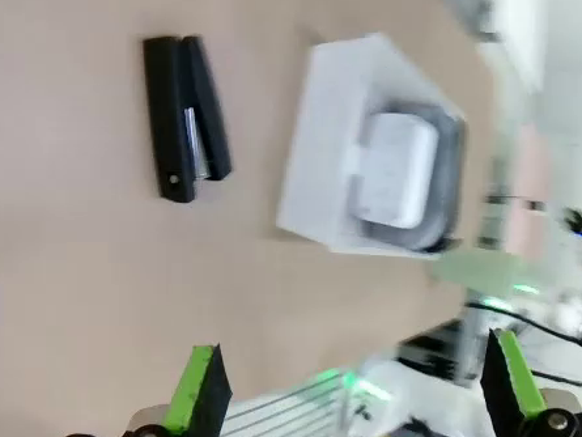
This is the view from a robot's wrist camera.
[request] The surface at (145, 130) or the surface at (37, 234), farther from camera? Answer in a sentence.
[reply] Between the surface at (145, 130) and the surface at (37, 234), the greater distance from the camera belongs to the surface at (145, 130).
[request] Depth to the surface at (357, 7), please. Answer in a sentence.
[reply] Seen from the camera, the surface at (357, 7) lies at a depth of 52.1 centimeters.
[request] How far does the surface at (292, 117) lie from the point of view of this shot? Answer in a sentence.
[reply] The camera sees the surface at (292, 117) at a depth of 46.3 centimeters.
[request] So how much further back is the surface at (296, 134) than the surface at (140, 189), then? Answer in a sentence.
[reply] Along the depth axis, the surface at (296, 134) lies beyond the surface at (140, 189) by 13.1 centimeters.
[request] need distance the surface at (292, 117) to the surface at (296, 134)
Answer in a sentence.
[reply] The distance from the surface at (292, 117) to the surface at (296, 134) is 1.8 centimeters.
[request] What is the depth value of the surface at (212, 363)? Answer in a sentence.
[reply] The estimated depth of the surface at (212, 363) from the camera is 13.0 centimeters.
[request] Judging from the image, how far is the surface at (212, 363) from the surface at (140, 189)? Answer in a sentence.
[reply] The direct distance between the surface at (212, 363) and the surface at (140, 189) works out to 23.8 centimeters.
